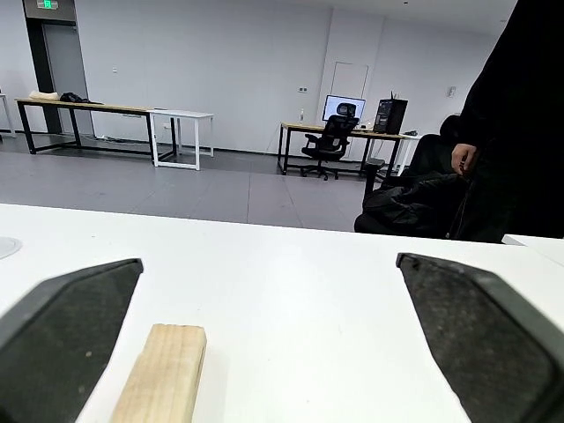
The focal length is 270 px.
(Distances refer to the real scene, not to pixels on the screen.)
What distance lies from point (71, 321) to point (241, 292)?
21.0 cm

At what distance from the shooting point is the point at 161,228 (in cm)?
36.6

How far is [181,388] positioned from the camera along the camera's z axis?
144 mm

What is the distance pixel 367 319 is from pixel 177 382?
0.565 feet

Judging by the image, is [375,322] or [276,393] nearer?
[276,393]

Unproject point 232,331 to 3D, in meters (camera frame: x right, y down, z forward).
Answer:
(-0.038, 0.081, 0.222)

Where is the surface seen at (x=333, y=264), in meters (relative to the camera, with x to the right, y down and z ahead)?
(0.068, 0.038, 0.328)

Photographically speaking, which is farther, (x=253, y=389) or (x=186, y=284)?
(x=186, y=284)

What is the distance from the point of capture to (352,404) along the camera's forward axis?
0.577 ft

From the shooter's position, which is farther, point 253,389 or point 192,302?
point 192,302

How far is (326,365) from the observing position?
0.200 metres

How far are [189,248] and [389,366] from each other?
9.78 inches

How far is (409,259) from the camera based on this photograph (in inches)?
3.63

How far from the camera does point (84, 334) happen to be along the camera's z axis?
6.8cm

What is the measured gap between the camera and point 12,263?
272 millimetres

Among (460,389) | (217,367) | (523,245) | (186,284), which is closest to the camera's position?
(460,389)

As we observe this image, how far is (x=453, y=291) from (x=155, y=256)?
30.6cm

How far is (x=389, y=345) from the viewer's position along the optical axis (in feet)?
0.731

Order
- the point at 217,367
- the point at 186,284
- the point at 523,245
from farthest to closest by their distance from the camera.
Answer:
the point at 523,245, the point at 186,284, the point at 217,367

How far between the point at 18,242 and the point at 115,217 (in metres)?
0.108

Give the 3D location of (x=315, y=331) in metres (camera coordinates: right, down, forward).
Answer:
(0.032, 0.084, 0.230)

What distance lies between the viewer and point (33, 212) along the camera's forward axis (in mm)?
371

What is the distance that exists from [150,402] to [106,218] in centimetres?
31.5
